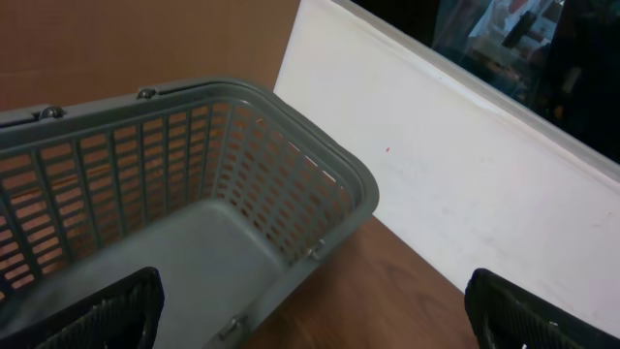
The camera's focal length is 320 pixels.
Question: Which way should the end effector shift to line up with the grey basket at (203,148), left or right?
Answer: Left

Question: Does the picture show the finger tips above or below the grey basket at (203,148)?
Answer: Below

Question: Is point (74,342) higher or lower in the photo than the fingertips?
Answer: Lower

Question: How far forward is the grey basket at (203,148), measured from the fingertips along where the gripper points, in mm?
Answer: 392 millimeters

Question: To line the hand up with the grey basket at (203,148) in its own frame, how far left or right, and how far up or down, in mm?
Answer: 171 millimeters left, 108 millimeters down

